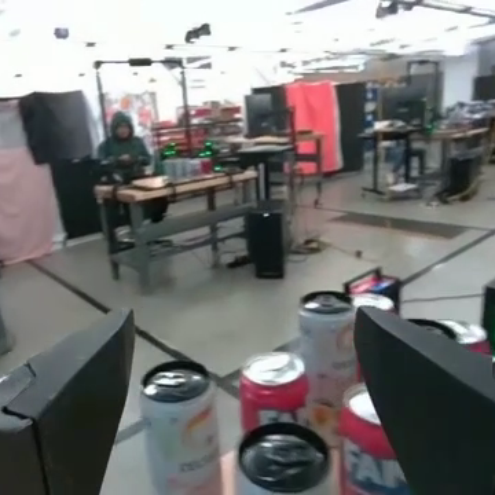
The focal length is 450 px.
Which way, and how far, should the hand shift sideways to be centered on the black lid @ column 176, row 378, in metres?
left 0.035
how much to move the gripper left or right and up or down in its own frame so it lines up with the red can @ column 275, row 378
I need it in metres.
right 0.047 and down 0.180
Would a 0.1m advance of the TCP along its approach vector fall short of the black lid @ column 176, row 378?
yep
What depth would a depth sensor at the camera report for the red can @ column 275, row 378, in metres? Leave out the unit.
0.385
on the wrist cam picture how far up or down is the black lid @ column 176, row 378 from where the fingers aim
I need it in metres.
down 0.151
